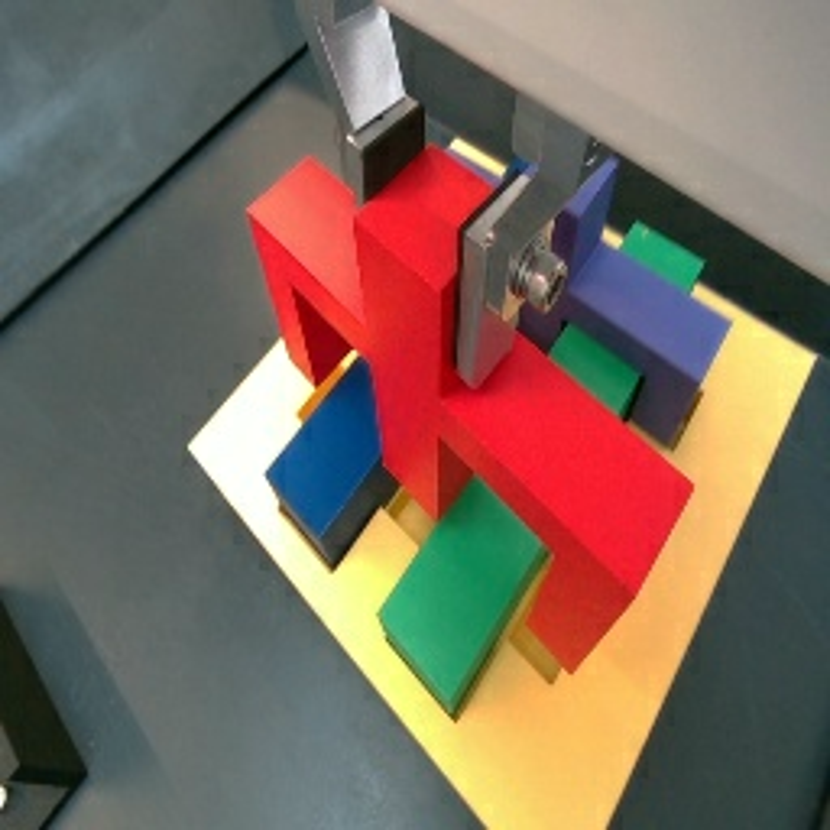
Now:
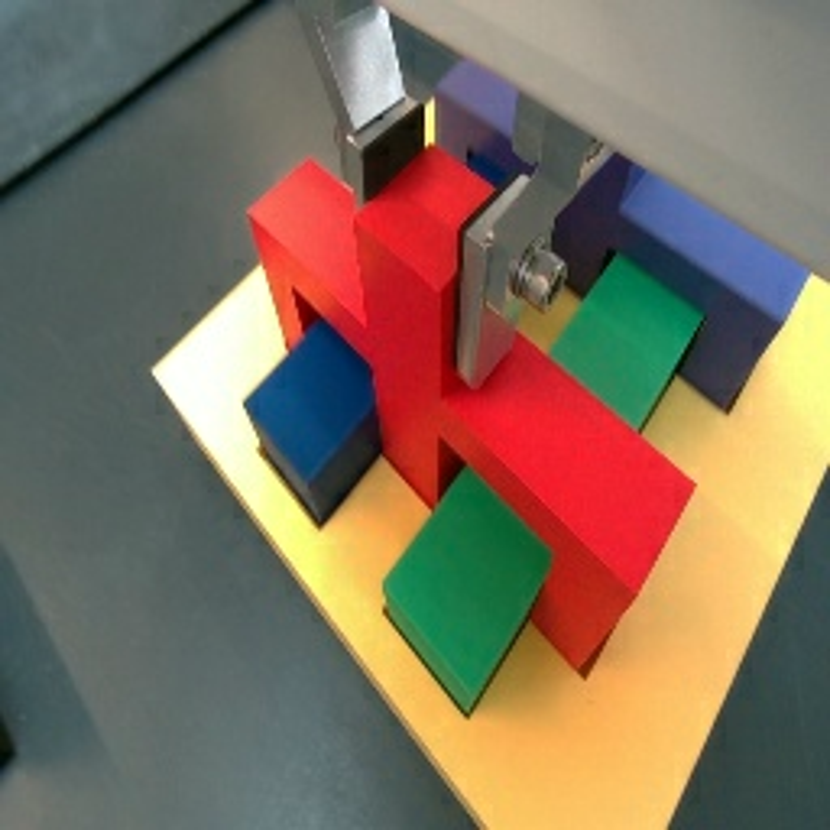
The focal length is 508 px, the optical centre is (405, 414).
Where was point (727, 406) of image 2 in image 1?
[673, 444]
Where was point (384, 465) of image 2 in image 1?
[383, 517]
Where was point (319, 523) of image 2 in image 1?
[331, 568]
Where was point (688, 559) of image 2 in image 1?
hidden
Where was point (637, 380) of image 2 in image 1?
hidden
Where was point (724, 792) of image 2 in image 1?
[682, 774]
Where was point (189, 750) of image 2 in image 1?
[230, 764]
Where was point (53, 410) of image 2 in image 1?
[101, 477]
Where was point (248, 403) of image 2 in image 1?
[268, 472]
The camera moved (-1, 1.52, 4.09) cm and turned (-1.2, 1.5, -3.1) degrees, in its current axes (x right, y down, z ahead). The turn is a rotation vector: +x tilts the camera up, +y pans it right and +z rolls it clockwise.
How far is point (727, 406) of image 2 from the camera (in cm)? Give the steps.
Same point in image 1: (673, 444)
Lens distortion: small
Corrected for the turn = (673, 444) rotated by (1.2, -1.5, 3.1) degrees = (654, 447)
Shift in x = 654 - 727 = -73 px
Pixels from centre = 654 - 405 = 249 px
Depth = (focal length · move right - pixels from centre · move ahead) / shift = (508 · (-1) - 249 · 4.09) / (-73) = (-508 - 1018.41) / (-73) = -1526.41 / (-73) = 20.9 cm
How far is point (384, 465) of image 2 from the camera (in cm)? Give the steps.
Same point in image 1: (383, 517)
Lens distortion: small, but non-square pixels can throw off triangulation
Depth by eye ≈ 20.2 cm
